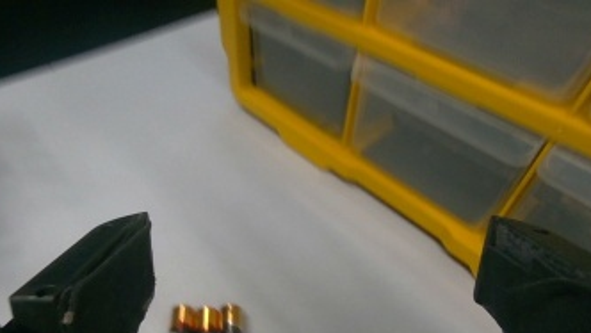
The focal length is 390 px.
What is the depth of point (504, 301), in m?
0.08
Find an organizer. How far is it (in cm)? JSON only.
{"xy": [437, 97], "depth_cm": 21.7}
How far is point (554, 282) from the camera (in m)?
0.07
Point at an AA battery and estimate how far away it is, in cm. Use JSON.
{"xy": [182, 332], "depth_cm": 22.1}
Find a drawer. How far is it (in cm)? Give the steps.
Location: (453, 152)
Edge pixels: (359, 112), (514, 184)
Size in pixels = sqrt((514 - 359)^2 + (184 - 112)^2) = 171 px
Physical size: about 10.9 cm
Distance from the camera = focal length * physical size / size in pixels = 390 * 10.9 / 171 = 24.9 cm
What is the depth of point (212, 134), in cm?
36.3
